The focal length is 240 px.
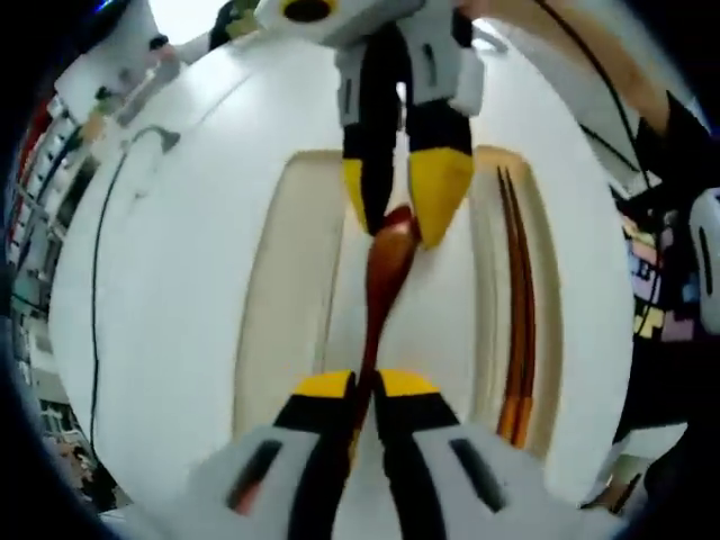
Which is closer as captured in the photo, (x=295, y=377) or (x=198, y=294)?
(x=295, y=377)

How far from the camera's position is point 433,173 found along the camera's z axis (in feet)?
0.297

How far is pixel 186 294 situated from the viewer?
143mm

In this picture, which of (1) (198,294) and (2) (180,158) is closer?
(1) (198,294)

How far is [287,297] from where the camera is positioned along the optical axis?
0.138 metres

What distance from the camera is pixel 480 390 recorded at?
0.367 ft

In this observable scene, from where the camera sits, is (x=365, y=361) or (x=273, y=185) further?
(x=273, y=185)

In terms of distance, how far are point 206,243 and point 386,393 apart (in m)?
0.170

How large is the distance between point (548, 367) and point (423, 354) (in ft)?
0.280

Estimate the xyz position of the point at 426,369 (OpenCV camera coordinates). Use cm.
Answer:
(3.4, 5.7, 12.0)

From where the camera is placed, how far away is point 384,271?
0.117m

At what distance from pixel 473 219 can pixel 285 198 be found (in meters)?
0.137

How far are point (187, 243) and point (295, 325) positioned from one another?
12.8 centimetres

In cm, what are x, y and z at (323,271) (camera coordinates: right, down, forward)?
(-2.7, 0.3, 14.3)

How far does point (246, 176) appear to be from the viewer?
0.178m

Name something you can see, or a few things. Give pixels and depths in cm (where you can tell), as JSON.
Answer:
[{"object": "dark red-brown spoon", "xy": [380, 287], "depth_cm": 11.7}, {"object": "cutlery case", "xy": [450, 326], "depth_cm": 12.7}, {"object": "black cable", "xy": [95, 293]}]

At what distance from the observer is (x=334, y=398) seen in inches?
3.15

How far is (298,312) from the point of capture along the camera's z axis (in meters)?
0.135
